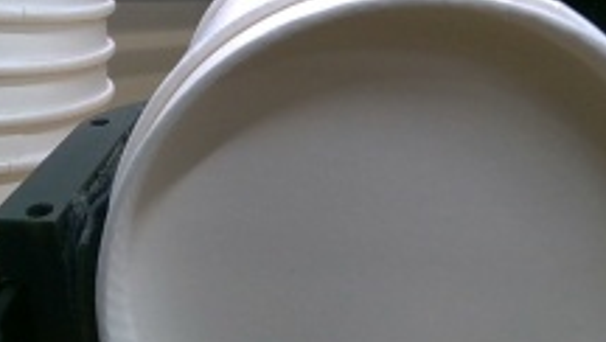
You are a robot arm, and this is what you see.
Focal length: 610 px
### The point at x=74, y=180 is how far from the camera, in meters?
About 0.083 meters

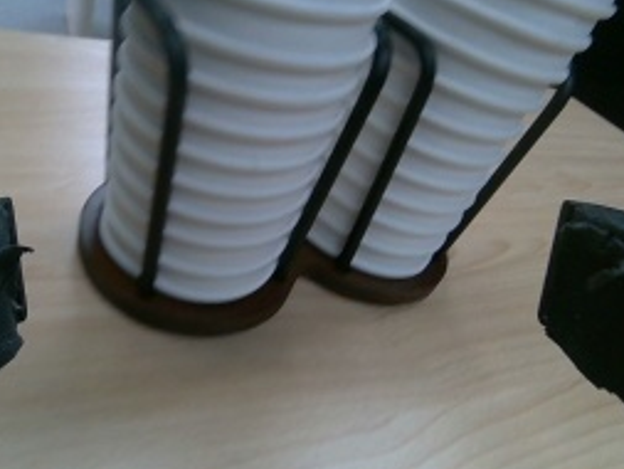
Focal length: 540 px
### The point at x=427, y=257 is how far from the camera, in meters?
About 0.290 meters

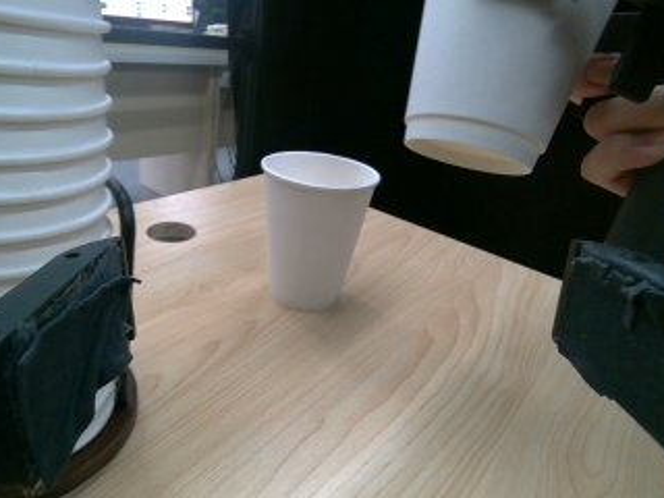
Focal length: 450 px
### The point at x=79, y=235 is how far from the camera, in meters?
About 0.167 meters

